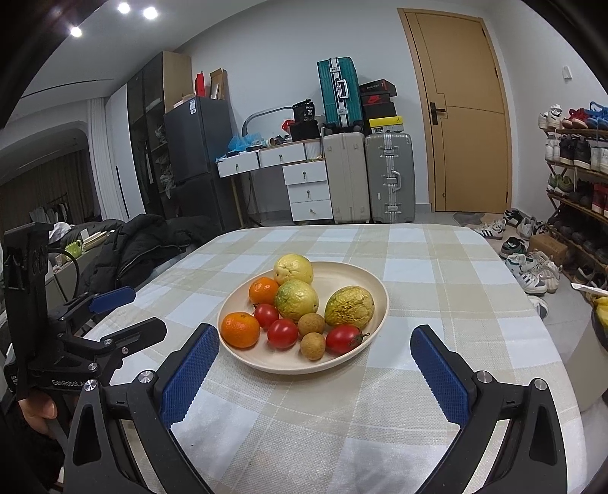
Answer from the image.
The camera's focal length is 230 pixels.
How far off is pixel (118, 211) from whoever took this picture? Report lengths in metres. 2.388 m.
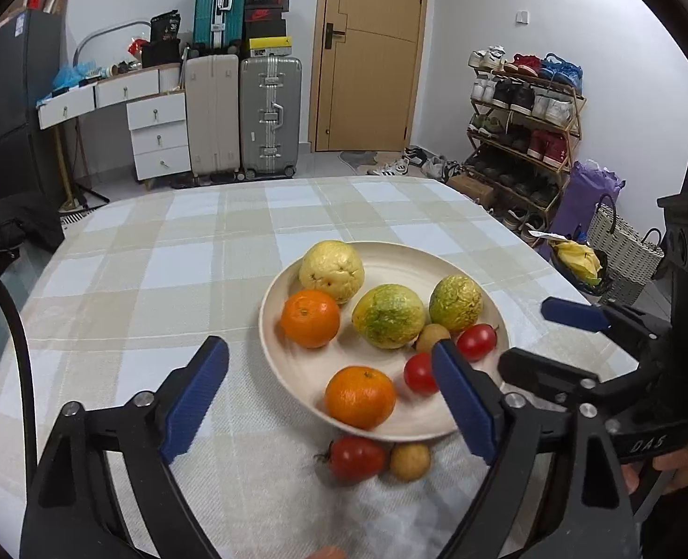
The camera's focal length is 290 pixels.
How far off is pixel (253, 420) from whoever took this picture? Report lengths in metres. 0.162 m.
